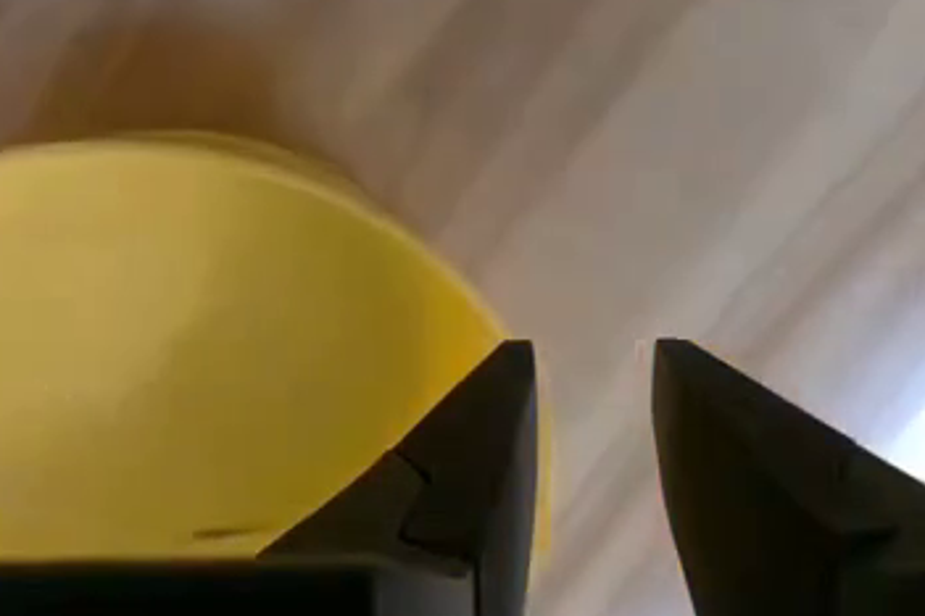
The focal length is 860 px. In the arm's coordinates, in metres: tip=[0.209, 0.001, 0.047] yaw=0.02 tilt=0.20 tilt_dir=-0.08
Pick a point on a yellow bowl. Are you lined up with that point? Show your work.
Yellow bowl: pixel (90, 346)
Going straight down, the gripper lands at: (504, 202)
Gap right in the picture ≈ -0.083 m
Gap up in the picture ≈ -0.027 m
Picture right, in the arm's axes = (cos(yaw), sin(yaw)) = (cos(0.02), sin(0.02)) = (1.000, 0.020)
Picture up, in the arm's axes = (-sin(yaw), cos(yaw)) = (-0.020, 1.000)
Move = gap right × picture right + gap up × picture up = -0.083 × (1.000, 0.020) + (-0.027) × (-0.020, 1.000) = (-0.082, -0.029) m
New position = tip + move = (0.209, 0.001) + (-0.082, -0.029) = (0.127, -0.028) m
Distance to move = √((-0.082)² + (-0.029)²) = 0.087 m
Lined up (within 0.02 m)? 0.087 ≥ 0.02, so no
